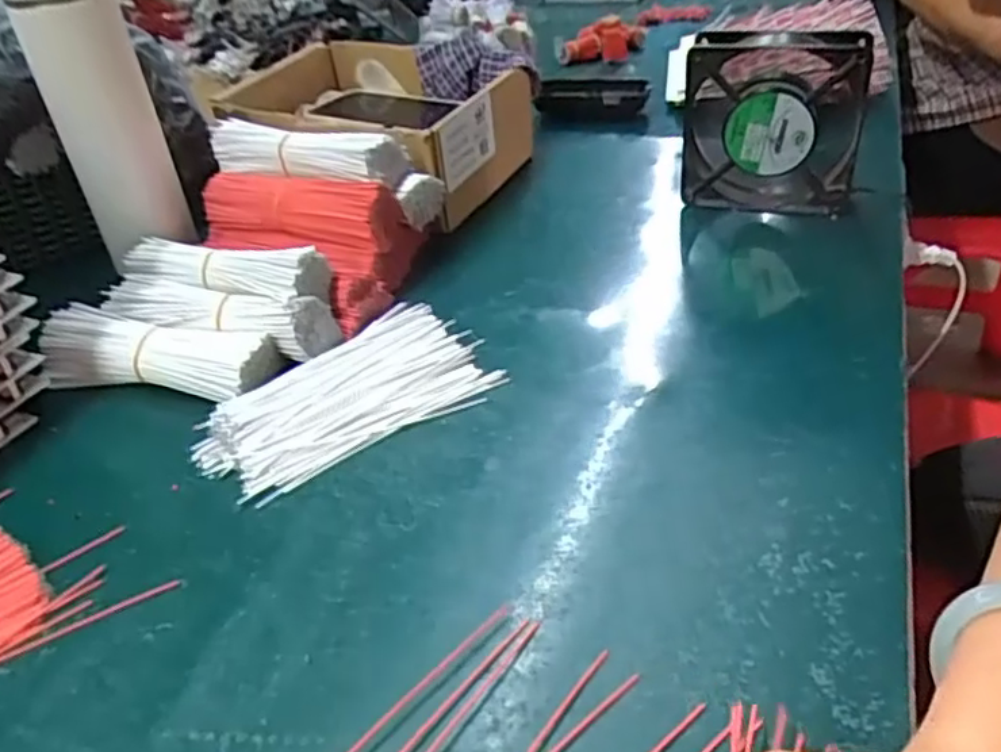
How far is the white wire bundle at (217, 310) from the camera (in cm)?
50.6
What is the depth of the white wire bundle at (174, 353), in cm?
49.2
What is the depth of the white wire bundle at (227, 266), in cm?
51.6
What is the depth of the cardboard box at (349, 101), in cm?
66.8
